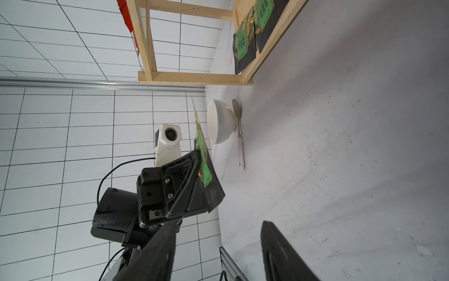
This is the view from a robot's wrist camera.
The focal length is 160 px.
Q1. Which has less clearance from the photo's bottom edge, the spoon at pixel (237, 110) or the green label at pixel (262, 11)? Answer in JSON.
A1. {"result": "the spoon"}

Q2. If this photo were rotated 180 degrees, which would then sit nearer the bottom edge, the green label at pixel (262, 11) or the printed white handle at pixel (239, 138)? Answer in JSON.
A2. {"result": "the green label"}

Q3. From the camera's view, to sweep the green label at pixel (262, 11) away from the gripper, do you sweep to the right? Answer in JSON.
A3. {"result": "yes"}

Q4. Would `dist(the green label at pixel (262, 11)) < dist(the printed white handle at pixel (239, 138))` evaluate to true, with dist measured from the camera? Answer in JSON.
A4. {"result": "yes"}

